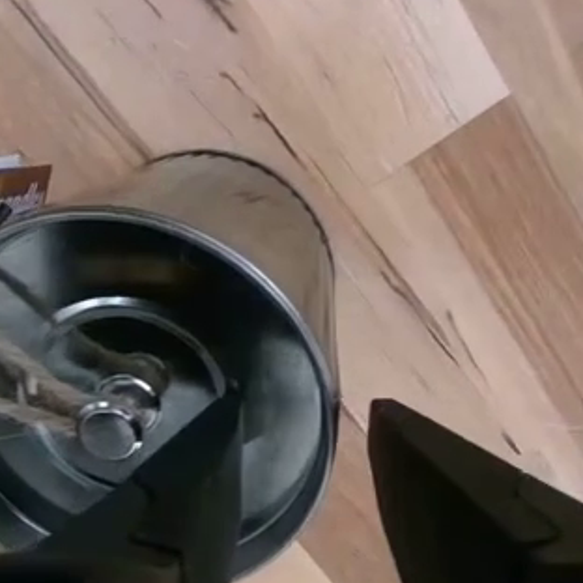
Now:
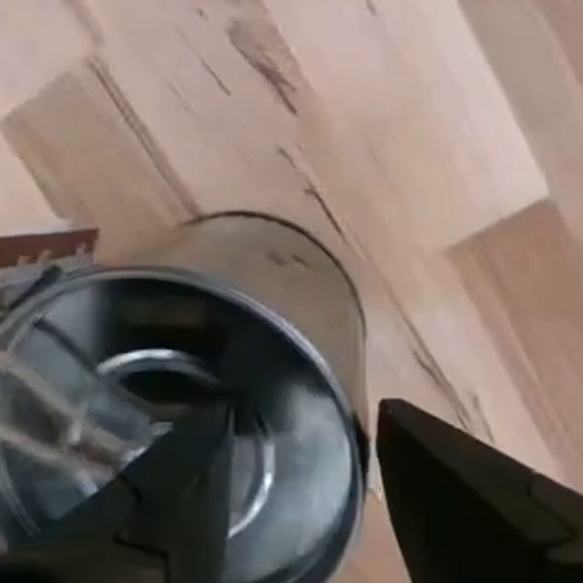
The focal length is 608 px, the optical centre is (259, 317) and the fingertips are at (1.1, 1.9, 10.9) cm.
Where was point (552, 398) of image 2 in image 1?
[529, 312]
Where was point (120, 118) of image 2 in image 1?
[49, 54]
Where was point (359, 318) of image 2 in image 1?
[324, 248]
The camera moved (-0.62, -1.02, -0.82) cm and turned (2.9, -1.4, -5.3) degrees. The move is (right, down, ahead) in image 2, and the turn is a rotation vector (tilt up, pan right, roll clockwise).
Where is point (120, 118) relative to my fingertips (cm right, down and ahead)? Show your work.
In image 1: (49, 54)
Lens distortion: small
With the camera's turn undone = (49, 54) rotated by (-2.9, 1.4, 5.3) degrees = (93, 75)
Disparity in y = 75 − 118 = -43 px
Pixels from centre = 75 − 317 = -242 px
Depth = (focal length × move down − pixels from centre × move ahead) ÷ disparity = (608 × (-1.02) − (-242) × (-0.82)) ÷ (-43) = (-620.16 − 198.44) ÷ (-43) = -818.6 ÷ (-43) = 19.0 cm
Right of the camera = (x − centre x) × depth ÷ focal length = (120 − 259) × 19.0 ÷ 608 = -4.3 cm
Down from the camera = (y − centre y) × depth ÷ focal length = (118 − 317) × 19.0 ÷ 608 = -6.2 cm
From the fingertips = (right, down, depth) − fingertips = (-4.3, -6.2, 19.0) − (1.1, 1.9, 10.9) = (-5.4, -8.1, 8.1) cm
Between the fingers? no
